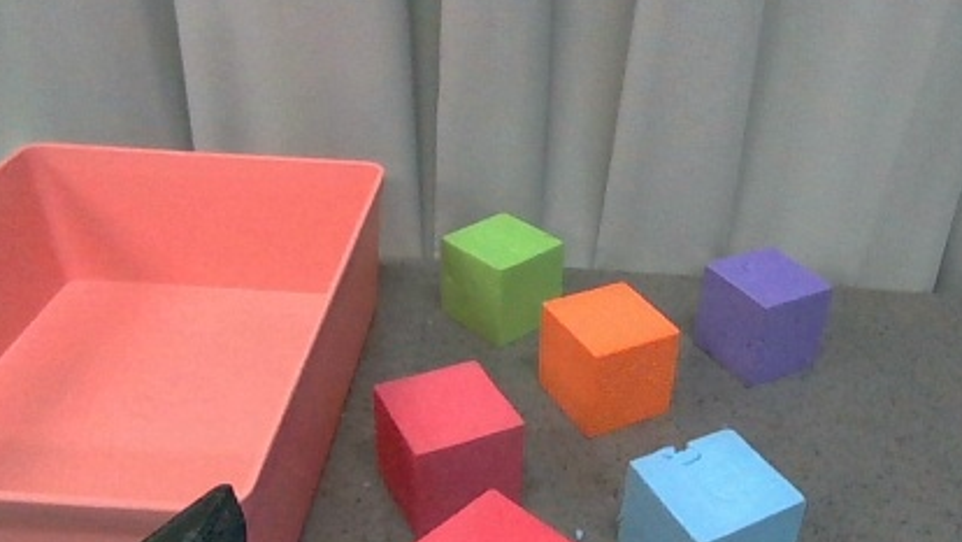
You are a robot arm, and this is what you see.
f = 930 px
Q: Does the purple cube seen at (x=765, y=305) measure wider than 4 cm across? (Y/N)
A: Y
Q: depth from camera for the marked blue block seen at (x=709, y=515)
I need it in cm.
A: The depth is 41.9 cm.
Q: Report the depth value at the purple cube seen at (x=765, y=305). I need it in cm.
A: 57.3 cm or so.
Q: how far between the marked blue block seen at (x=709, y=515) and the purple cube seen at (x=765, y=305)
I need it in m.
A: The distance is about 0.196 m.
